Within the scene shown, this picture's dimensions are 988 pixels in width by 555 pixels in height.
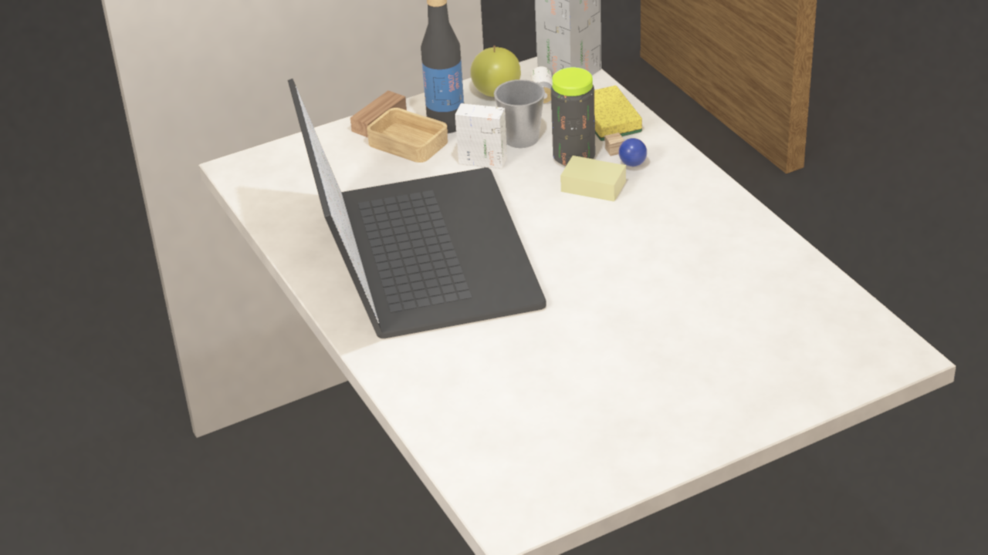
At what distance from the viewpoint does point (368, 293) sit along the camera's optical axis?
2253 millimetres

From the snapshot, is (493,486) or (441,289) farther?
(441,289)

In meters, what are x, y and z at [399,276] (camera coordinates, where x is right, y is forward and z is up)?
(-0.130, 2.330, 0.002)

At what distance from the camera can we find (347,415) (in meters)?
3.40

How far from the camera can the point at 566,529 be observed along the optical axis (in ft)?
6.42

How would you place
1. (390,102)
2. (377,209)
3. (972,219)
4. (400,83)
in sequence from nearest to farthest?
(377,209), (390,102), (400,83), (972,219)

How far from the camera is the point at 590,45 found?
2708 millimetres

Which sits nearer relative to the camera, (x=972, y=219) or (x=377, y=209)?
(x=377, y=209)

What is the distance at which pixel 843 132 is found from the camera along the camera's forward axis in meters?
4.13

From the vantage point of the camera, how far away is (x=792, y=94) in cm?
386.0

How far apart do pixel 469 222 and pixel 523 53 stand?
7.016 ft

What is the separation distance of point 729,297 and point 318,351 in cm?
131.7

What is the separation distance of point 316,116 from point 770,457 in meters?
1.33

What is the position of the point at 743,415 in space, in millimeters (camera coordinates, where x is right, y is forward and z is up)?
(307, 2094, -171)

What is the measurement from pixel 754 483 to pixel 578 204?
95.9 centimetres

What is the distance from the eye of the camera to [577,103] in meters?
2.47

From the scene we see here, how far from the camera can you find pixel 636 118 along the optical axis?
2.59 metres
